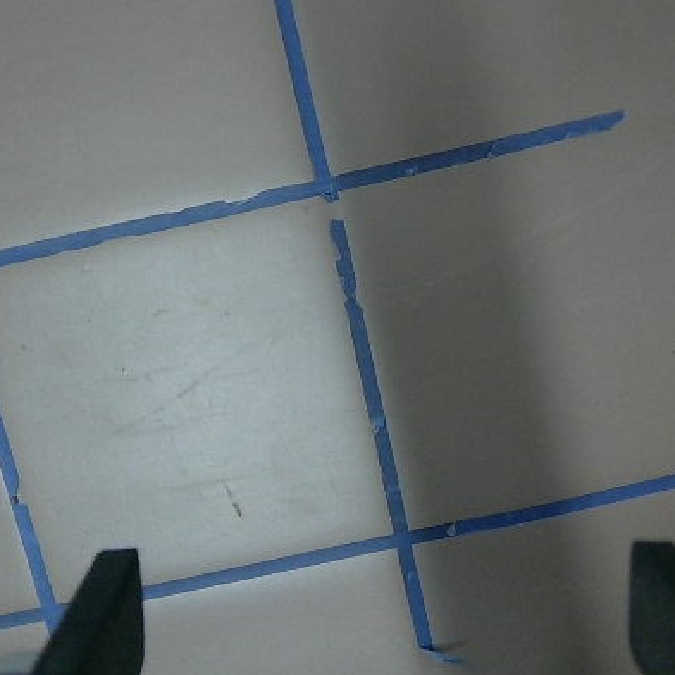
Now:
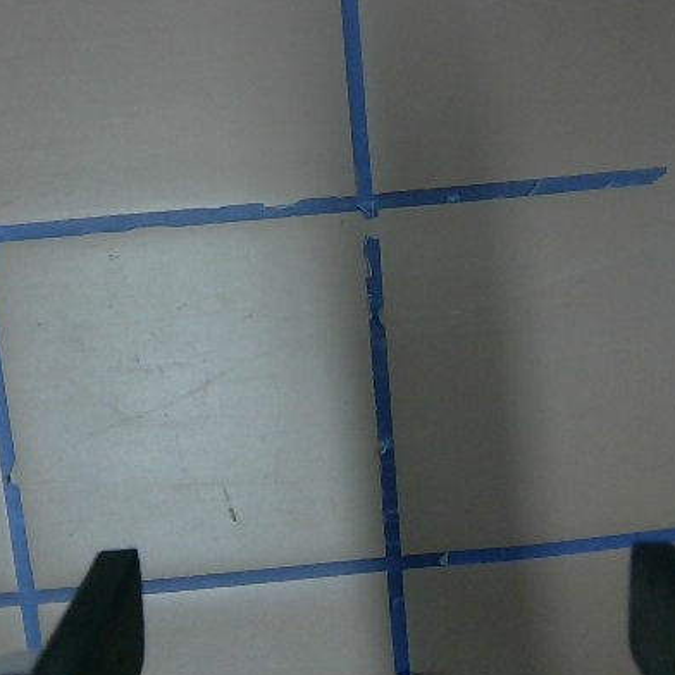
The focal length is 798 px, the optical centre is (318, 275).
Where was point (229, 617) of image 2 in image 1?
[248, 609]
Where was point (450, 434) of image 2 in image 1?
[441, 406]
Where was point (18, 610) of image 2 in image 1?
[43, 625]
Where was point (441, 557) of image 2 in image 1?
[449, 527]
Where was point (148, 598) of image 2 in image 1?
[163, 599]
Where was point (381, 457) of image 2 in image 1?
[375, 436]
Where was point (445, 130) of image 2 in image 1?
[393, 103]
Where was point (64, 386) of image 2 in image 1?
[56, 404]
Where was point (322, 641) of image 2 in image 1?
[343, 623]
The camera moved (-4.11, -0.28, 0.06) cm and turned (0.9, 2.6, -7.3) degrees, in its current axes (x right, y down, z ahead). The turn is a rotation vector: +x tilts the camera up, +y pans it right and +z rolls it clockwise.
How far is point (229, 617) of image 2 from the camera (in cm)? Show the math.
In image 1: (248, 609)
Lens distortion: small
Without the rotation = (248, 609) rotated by (-0.9, -2.6, 7.3) degrees = (168, 612)
Disparity in x = 168 - 229 = -61 px
Pixels from centre = 168 - 318 = -150 px
Depth = (focal length · move right - pixels from centre · move ahead) / disparity = (798 · (-4.11) - (-150) · 0.06) / (-61) = (-3279.78 - (-9)) / (-61) = -3270.78 / (-61) = 53.6 cm
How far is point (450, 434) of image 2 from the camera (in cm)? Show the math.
In image 1: (441, 406)
Lens distortion: small
Without the rotation = (441, 406) rotated by (-0.9, -2.6, 7.3) degrees = (386, 430)
Disparity in x = 386 - 450 = -64 px
Pixels from centre = 386 - 318 = 68 px
Depth = (focal length · move right - pixels from centre · move ahead) / disparity = (798 · (-4.11) - 68 · 0.06) / (-64) = (-3279.78 - 4.08) / (-64) = -3283.86 / (-64) = 51.3 cm
